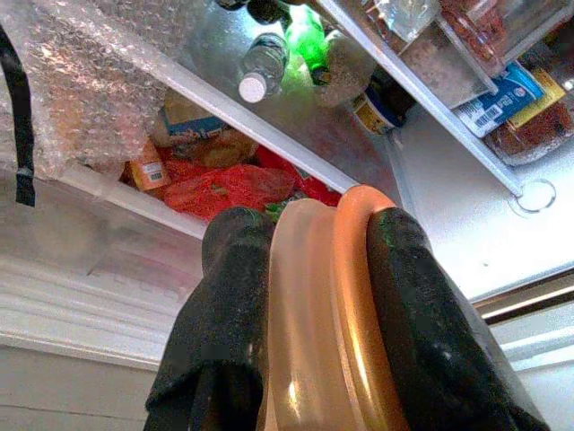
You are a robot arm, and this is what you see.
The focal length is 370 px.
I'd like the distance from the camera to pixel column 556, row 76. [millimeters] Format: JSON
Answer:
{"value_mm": 400}
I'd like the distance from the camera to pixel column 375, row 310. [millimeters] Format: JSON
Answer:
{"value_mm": 73}
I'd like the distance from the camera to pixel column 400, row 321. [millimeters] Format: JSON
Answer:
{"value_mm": 63}
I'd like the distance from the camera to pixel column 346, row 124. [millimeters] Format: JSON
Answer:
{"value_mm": 607}
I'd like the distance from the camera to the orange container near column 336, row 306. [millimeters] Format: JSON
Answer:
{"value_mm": 71}
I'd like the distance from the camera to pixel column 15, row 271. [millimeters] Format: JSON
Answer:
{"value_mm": 594}
